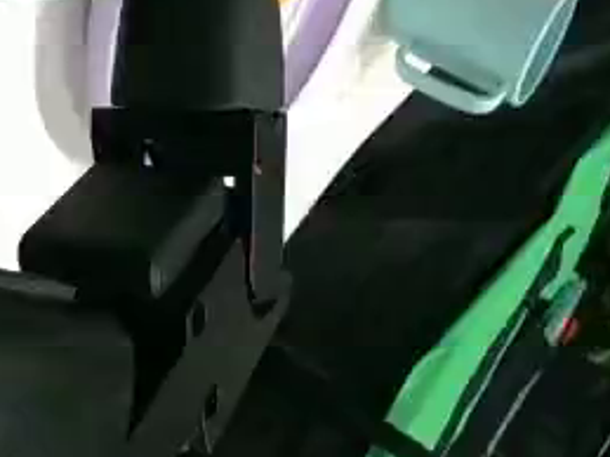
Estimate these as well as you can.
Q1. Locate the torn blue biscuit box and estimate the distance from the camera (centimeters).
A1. I can't tell, because I don't see any torn blue biscuit box.

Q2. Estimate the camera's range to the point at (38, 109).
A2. Roughly 31.1 cm.

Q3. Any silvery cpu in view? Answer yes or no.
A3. no

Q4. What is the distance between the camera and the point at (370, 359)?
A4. It's 95.3 cm away.

